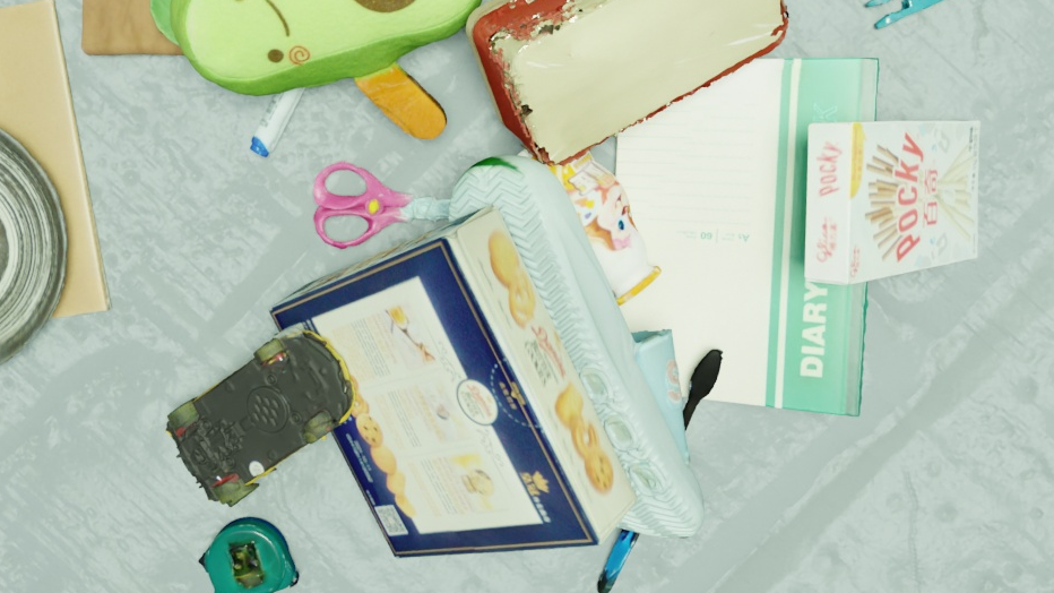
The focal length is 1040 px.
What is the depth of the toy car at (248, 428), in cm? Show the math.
Endpoints: (187, 469), (340, 359)
Actual size ≈ 11.7 cm
Size in pixels = √((340 - 187)² + (469 - 359)²) = 188 px
Depth = focal length · actual size / size in pixels = 1040 · 11.7 / 188 = 64.7 cm
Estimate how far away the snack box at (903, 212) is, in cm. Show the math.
Endpoints: (805, 202), (978, 202)
Actual size ≈ 9.7 cm
Size in pixels = 978 - 805 = 173 px
Depth = focal length · actual size / size in pixels = 1040 · 9.7 / 173 = 58.3 cm
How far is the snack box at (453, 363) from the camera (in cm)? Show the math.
Endpoints: (441, 228), (595, 545)
Actual size ≈ 20.4 cm
Size in pixels = √((595 - 441)² + (545 - 228)²) = 352 px
Depth = focal length · actual size / size in pixels = 1040 · 20.4 / 352 = 60.3 cm
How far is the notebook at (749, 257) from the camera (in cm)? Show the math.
Endpoints: (758, 59), (758, 407)
Actual size ≈ 21.0 cm
Size in pixels = 407 - 59 = 348 px
Depth = focal length · actual size / size in pixels = 1040 · 21.0 / 348 = 62.8 cm
